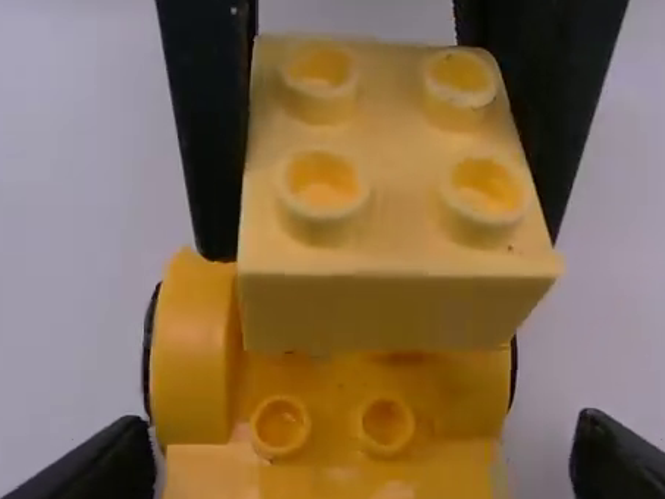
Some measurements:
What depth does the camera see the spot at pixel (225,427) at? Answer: It's about 7.9 centimetres away.
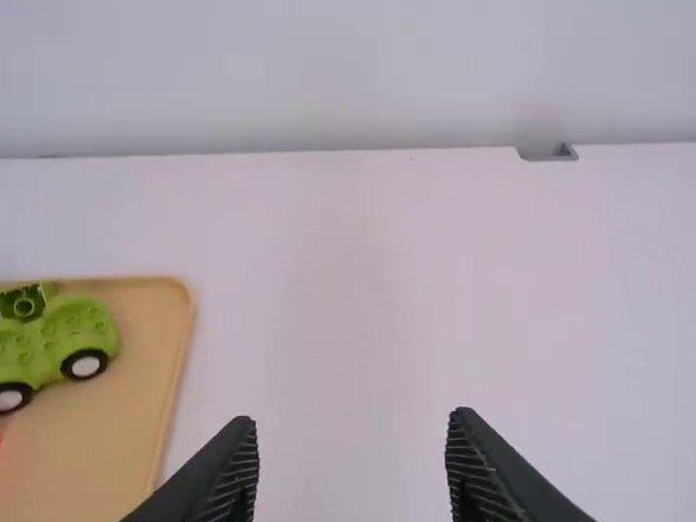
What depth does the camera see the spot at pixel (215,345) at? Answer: It's about 34.3 centimetres away.
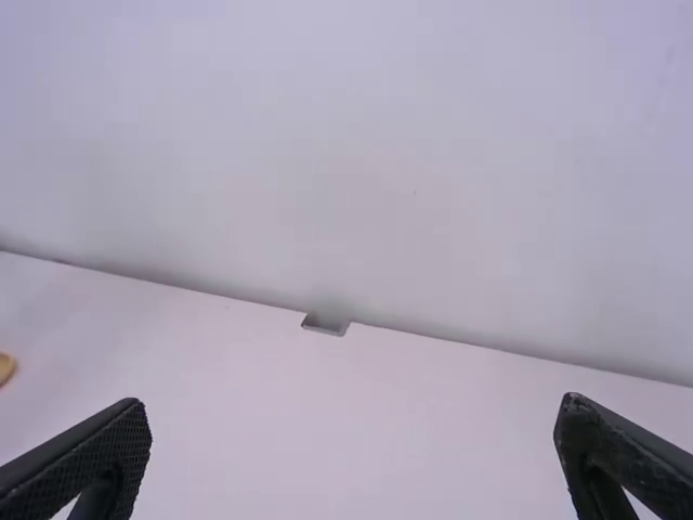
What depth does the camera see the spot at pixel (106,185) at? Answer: It's about 64.9 centimetres away.
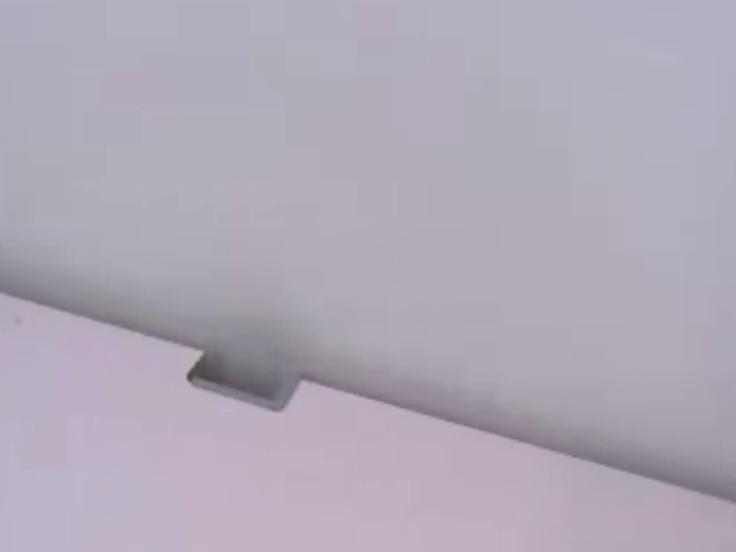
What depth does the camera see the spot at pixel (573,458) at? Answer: It's about 50.5 centimetres away.
